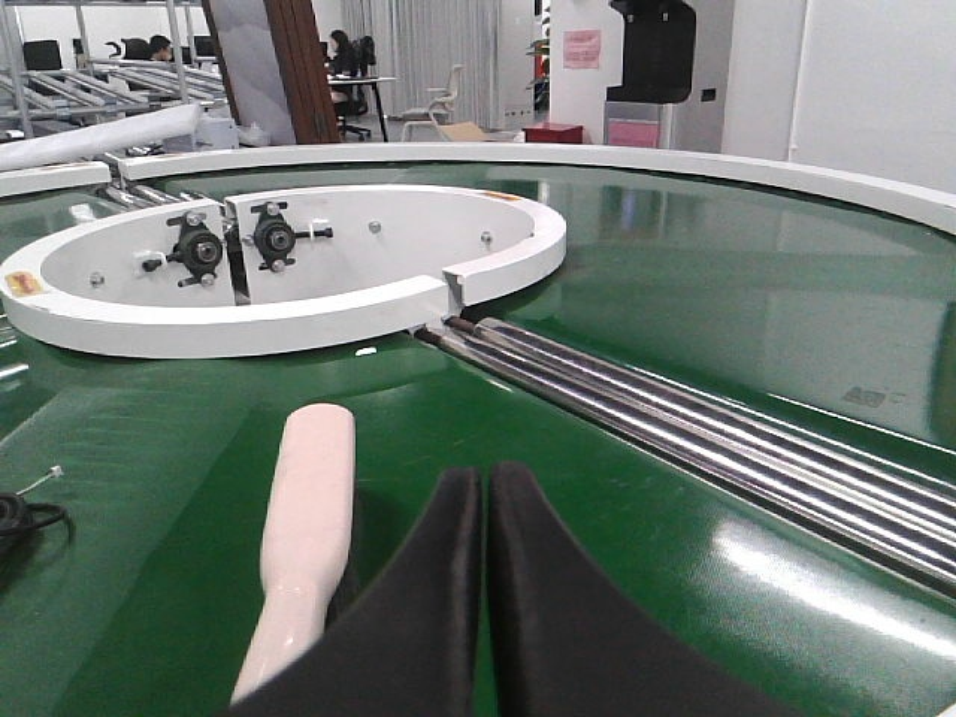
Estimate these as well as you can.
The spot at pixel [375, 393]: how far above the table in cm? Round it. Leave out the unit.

0

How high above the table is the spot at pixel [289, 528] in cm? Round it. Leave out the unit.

6

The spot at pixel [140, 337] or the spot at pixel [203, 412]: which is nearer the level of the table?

spot at pixel [203, 412]

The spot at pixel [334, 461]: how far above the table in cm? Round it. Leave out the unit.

6

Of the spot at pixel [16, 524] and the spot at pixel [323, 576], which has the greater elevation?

spot at pixel [323, 576]

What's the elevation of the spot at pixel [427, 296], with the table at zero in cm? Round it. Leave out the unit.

3

